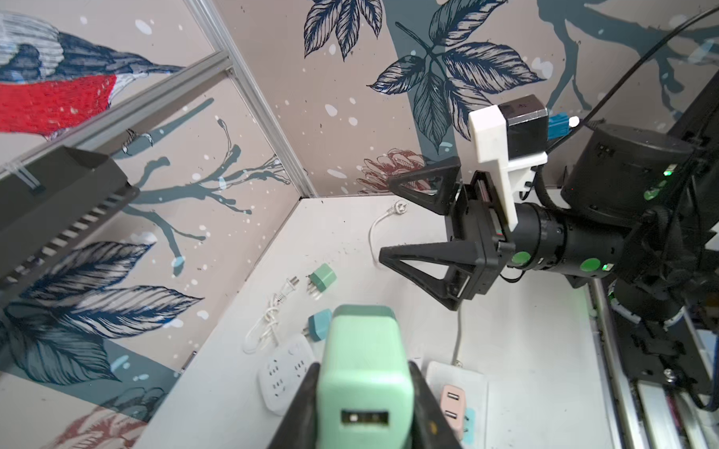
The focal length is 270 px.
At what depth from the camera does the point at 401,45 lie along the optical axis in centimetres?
50.9

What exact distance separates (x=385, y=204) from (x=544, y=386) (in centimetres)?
47.6

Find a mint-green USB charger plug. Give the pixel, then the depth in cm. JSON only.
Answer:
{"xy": [362, 342], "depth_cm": 8.3}

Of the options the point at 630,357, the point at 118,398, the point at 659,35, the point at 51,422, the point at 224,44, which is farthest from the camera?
the point at 224,44

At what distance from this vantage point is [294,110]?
722 millimetres

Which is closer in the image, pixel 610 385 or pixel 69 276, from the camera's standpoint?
pixel 610 385

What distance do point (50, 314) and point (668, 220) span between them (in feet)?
2.62

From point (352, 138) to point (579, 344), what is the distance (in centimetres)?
59.9

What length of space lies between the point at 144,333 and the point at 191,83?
495 millimetres

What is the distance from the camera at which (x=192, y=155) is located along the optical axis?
62.3 cm

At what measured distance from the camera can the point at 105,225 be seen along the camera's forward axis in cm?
49.7

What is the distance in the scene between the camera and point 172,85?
54.0 centimetres

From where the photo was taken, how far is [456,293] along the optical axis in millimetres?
224

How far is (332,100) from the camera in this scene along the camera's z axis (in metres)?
0.65

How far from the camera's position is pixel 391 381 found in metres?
0.07

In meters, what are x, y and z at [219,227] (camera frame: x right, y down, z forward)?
(-0.355, 0.007, 0.683)

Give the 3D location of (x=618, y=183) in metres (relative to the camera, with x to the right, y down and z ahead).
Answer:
(0.194, -0.029, 0.197)

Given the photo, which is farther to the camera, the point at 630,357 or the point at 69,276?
the point at 69,276
